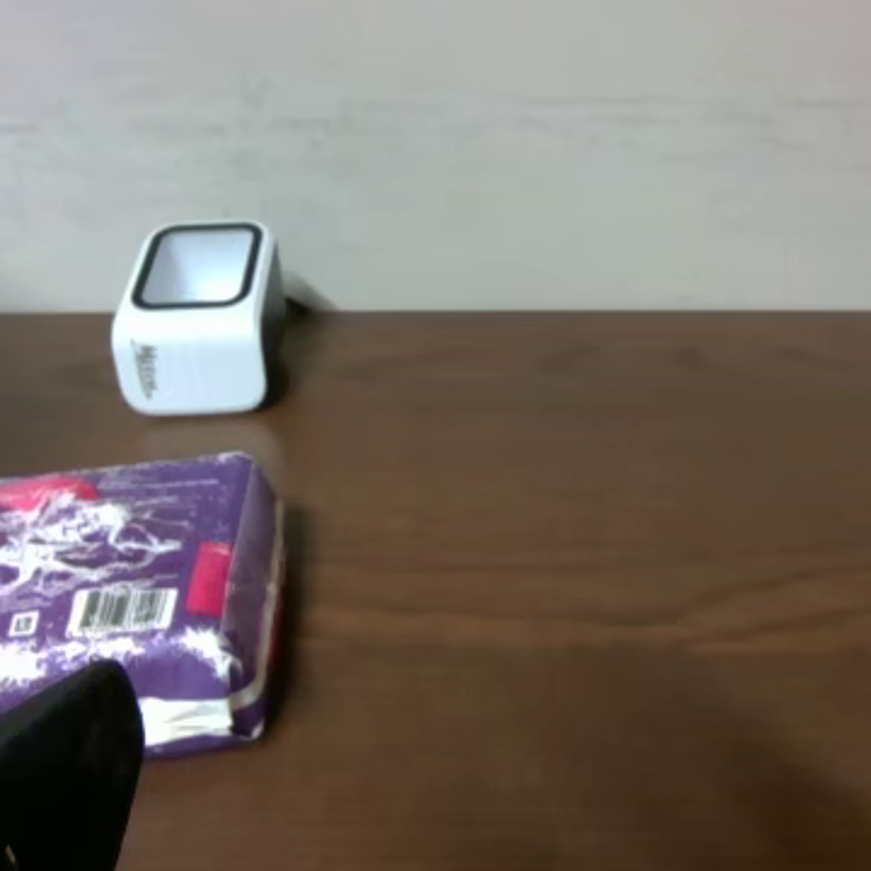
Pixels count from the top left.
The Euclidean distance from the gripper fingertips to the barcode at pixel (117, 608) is 210 mm.
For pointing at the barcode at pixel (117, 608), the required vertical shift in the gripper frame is down.
